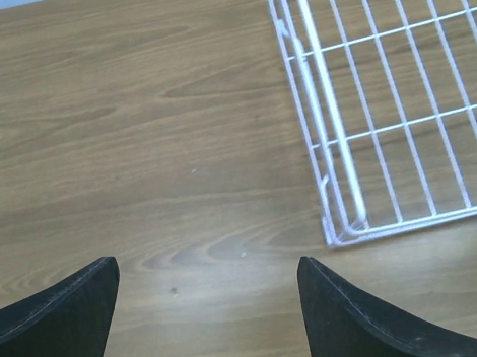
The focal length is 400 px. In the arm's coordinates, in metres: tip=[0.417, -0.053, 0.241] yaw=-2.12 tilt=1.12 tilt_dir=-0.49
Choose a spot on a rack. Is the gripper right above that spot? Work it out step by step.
Rack: pixel (417, 85)
Spot straight below the gripper: (243, 294)
Gap right in the image ≈ 0.171 m
Gap up in the image ≈ 0.195 m
Image right, in the arm's axes = (cos(yaw), sin(yaw)) = (cos(-2.12), sin(-2.12)) = (-0.522, -0.853)
Image up, in the arm's axes = (-sin(yaw), cos(yaw)) = (0.853, -0.522)
Move = gap right × image right + gap up × image up = 0.171 × (-0.522, -0.853) + 0.195 × (0.853, -0.522) = (0.077, -0.248) m
New position = tip + move = (0.417, -0.053) + (0.077, -0.248) = (0.494, -0.301) m
Distance to move = √(0.077² + (-0.248)²) = 0.260 m
Lined up (within 0.02 m)? 0.260 ≥ 0.02, so no
